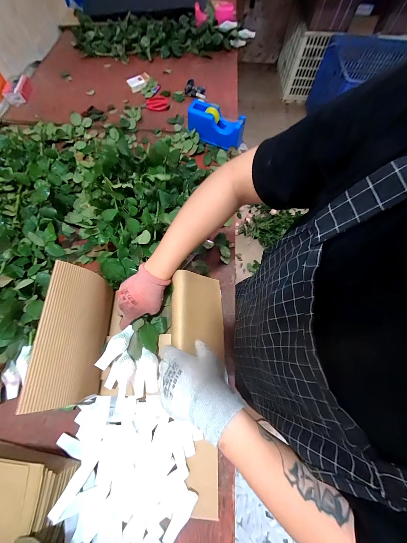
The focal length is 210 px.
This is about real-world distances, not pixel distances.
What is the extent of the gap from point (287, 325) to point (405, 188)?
14.7cm

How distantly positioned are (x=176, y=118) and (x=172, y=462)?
1102 mm

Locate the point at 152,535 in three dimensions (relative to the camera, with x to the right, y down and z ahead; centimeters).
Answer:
(-9.1, 47.3, 38.0)

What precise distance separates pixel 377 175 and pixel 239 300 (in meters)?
0.458

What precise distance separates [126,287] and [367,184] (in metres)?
0.380

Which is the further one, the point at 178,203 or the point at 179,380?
the point at 178,203

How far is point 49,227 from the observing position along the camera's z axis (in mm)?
542

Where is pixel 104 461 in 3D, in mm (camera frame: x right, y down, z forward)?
(-192, 368, 410)

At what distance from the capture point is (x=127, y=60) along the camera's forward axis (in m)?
1.073

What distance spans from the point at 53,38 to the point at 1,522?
1.990 metres

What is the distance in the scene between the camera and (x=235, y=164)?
30.6cm

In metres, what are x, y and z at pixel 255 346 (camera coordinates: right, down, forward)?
(0.069, 0.100, 0.283)

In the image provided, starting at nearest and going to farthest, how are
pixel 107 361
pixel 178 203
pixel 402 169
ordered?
1. pixel 402 169
2. pixel 107 361
3. pixel 178 203

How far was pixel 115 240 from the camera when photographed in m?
0.544

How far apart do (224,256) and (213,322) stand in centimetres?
25.8

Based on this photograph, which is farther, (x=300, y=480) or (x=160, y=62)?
(x=160, y=62)

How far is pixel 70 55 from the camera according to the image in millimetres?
1044

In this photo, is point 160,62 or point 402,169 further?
point 160,62

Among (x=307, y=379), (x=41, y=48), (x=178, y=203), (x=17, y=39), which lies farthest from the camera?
(x=41, y=48)

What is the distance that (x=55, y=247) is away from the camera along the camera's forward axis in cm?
54.0

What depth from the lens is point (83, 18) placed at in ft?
3.760

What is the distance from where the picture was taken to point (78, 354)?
0.355 meters

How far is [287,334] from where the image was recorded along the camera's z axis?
0.222m
